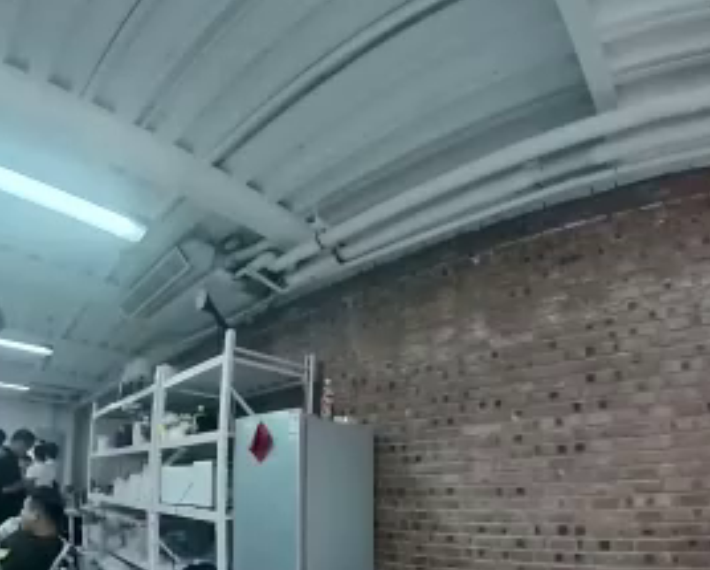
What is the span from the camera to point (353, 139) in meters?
2.088

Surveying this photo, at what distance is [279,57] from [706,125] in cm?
170.4

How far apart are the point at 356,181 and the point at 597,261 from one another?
1.365 metres

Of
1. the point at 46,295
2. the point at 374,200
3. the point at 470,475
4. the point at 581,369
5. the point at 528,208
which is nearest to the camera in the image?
the point at 581,369

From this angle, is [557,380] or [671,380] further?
[557,380]

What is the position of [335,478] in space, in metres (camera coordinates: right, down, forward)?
(-0.107, 0.851, 1.637)

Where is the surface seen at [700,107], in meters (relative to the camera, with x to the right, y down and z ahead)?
(1.204, -0.746, 1.172)

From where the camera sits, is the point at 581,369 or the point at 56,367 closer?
the point at 581,369

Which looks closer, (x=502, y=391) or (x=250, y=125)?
(x=502, y=391)

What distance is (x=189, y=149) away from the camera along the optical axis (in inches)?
84.43

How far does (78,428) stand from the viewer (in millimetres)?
5006

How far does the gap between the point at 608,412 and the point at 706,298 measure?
0.602 metres

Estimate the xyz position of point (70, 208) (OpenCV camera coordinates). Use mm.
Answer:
(-1390, -442, 1864)

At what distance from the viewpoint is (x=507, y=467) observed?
4.832 feet

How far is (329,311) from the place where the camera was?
8.477ft

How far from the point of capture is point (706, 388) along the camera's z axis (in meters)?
1.096

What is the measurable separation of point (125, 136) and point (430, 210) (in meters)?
1.498

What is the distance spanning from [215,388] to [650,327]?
8.398ft

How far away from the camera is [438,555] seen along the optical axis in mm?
1499

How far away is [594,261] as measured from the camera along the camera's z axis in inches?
62.38

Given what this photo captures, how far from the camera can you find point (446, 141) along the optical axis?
205.4 cm

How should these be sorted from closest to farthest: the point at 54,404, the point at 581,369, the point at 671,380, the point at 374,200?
1. the point at 671,380
2. the point at 581,369
3. the point at 374,200
4. the point at 54,404

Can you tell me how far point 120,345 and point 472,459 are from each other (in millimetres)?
4552
